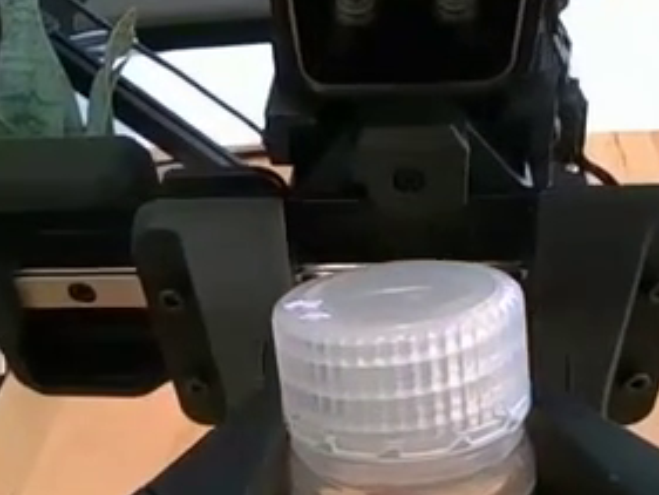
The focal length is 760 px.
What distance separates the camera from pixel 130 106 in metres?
0.51

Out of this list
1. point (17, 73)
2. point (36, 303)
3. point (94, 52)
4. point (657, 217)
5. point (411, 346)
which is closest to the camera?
point (411, 346)

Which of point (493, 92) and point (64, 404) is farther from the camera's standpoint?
point (64, 404)

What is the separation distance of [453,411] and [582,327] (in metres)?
0.05

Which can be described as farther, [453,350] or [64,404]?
[64,404]

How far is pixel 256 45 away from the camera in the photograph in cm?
89.8

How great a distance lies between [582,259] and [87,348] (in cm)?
10.3

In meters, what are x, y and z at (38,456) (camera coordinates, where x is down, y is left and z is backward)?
(0.131, 0.182, -0.473)

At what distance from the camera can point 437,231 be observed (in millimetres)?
140

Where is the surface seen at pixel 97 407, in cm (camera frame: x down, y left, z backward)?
(10.6, 15.3, -50.1)

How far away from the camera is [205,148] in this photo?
0.54m

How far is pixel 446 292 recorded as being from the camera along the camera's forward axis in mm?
90

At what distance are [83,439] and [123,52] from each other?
0.787ft

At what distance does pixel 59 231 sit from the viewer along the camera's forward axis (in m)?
0.14

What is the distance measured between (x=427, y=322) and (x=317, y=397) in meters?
0.01

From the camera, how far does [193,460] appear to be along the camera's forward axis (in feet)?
0.26

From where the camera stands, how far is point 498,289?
0.293ft

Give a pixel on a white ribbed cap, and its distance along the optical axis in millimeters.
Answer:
(409, 374), 80 millimeters
